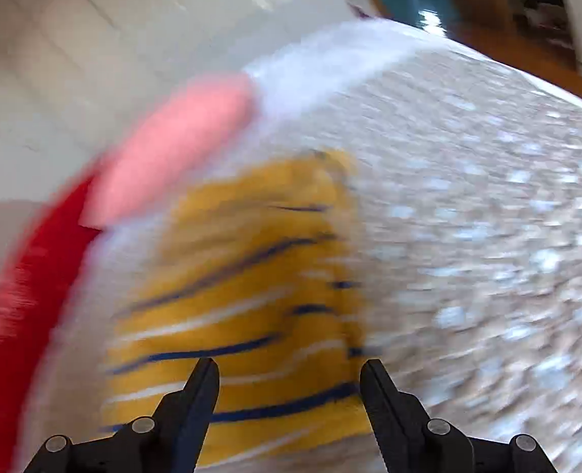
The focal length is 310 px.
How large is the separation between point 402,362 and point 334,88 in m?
0.466

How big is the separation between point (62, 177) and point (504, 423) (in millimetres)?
2447

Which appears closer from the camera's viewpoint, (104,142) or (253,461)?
(253,461)

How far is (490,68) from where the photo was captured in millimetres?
284

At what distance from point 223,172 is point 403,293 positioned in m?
0.414

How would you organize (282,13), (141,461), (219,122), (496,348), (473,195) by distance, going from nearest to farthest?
(141,461)
(496,348)
(473,195)
(219,122)
(282,13)

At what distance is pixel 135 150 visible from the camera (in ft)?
1.833

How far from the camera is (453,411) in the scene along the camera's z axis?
0.109 meters

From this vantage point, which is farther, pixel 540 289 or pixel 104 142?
pixel 104 142

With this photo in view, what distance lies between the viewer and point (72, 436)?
0.811ft

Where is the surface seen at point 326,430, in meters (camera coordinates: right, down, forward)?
(0.017, 0.091, 0.127)

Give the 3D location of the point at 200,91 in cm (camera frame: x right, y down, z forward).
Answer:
(-17.6, -29.2, 56.0)

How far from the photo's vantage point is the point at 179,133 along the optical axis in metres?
0.524

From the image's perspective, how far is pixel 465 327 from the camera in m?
0.131

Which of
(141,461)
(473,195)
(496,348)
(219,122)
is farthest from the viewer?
(219,122)

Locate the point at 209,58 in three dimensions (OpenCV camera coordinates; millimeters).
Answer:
(-532, -1200, 1805)

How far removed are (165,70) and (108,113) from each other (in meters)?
0.533

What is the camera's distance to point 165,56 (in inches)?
68.08

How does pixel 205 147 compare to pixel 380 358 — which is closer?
pixel 380 358

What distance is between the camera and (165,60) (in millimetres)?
1747

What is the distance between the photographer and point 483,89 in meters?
0.261

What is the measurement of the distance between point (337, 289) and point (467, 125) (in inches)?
7.76

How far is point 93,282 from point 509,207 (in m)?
0.690
